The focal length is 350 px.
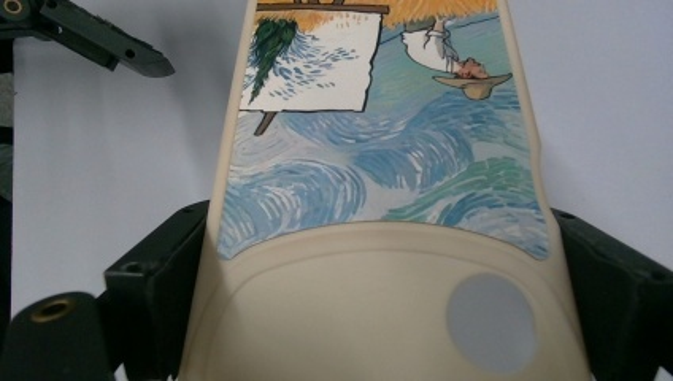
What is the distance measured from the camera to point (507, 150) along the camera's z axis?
2.80 inches

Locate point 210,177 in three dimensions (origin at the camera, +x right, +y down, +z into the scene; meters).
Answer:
(-0.074, -0.008, 0.202)

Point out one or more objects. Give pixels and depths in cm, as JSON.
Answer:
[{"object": "case", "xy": [381, 197], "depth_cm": 6.9}]

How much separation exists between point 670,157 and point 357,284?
0.203 metres

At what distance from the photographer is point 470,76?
7.9 cm

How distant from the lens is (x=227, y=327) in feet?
0.205

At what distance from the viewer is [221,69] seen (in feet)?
0.786

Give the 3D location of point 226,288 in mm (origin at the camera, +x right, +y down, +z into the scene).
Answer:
(-21, 19, 65)

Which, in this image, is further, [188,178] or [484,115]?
[188,178]

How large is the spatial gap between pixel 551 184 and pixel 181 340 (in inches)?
7.13

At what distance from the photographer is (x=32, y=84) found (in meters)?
0.258

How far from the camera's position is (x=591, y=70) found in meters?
0.203

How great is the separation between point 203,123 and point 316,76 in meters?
0.161

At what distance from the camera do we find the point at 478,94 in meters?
0.077

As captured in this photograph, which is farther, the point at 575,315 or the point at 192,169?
the point at 192,169

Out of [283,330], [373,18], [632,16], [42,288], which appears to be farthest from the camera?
[632,16]

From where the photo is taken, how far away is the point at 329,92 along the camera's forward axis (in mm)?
80

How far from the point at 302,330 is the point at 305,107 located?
1.86 inches
